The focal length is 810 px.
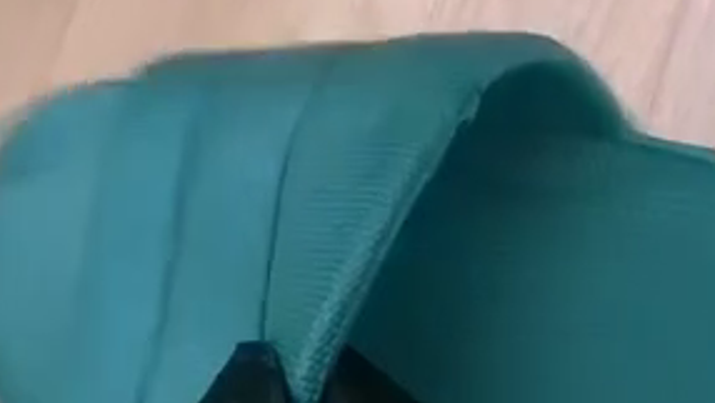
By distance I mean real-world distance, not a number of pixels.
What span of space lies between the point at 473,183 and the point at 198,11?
0.087m

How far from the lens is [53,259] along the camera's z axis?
15.6 cm

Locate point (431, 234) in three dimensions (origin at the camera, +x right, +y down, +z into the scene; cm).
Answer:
(1.3, 0.6, 16.2)

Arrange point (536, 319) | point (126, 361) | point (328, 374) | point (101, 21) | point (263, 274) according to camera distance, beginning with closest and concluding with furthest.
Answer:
point (328, 374) → point (263, 274) → point (126, 361) → point (536, 319) → point (101, 21)

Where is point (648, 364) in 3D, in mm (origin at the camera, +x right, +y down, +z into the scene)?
(50, 29, 153)

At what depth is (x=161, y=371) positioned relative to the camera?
0.417 feet

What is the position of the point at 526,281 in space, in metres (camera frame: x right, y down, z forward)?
(0.030, 0.015, 0.160)

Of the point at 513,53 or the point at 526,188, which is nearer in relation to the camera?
the point at 513,53

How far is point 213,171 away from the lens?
131 millimetres

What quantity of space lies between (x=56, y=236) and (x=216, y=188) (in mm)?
48

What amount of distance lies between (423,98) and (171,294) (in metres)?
0.051

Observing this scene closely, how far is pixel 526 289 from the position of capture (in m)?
0.159

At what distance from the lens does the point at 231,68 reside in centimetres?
14.4

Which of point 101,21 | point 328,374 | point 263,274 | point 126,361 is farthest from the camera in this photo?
point 101,21

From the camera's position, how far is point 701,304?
0.154 meters

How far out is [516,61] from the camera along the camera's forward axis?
0.138m

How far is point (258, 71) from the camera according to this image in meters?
0.140

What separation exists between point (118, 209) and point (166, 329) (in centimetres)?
2.9

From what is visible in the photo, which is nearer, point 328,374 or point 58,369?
point 328,374

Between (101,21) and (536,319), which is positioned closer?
(536,319)

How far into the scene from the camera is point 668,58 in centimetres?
18.2

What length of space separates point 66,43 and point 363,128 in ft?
0.411
